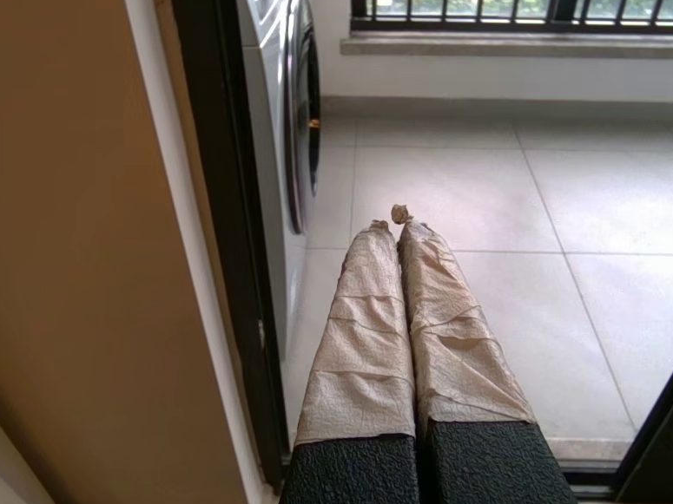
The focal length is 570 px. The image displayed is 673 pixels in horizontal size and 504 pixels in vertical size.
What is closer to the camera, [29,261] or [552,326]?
[29,261]

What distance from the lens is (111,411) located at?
0.674 metres

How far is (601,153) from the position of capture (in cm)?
195.2

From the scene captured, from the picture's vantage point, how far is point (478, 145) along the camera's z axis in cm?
200.5

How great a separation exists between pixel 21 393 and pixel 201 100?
41.3cm

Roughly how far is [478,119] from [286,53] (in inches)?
53.97

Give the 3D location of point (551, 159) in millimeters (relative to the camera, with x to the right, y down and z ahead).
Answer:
(743, -318, 1926)

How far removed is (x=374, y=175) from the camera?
1861 millimetres

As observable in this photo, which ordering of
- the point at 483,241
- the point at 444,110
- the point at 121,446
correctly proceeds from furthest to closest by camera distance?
the point at 444,110
the point at 483,241
the point at 121,446

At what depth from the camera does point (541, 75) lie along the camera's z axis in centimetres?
205.4

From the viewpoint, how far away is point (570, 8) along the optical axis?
202.7cm

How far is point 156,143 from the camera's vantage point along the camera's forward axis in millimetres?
446

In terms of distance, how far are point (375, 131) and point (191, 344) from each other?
161.8 cm

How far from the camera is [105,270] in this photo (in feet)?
1.736

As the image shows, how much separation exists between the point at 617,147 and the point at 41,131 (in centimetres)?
198.8

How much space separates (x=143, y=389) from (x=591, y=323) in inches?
42.78

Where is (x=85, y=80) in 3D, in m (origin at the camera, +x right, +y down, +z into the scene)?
(-0.180, -0.124, 0.415)

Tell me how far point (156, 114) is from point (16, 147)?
0.116 meters

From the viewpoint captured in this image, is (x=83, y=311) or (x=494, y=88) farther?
(x=494, y=88)

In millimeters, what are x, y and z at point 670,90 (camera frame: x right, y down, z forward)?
(1234, -594, 2055)

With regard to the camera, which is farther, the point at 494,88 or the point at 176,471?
the point at 494,88

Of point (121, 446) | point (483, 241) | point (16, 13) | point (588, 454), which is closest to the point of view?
point (16, 13)

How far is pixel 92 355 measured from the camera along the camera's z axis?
608 mm
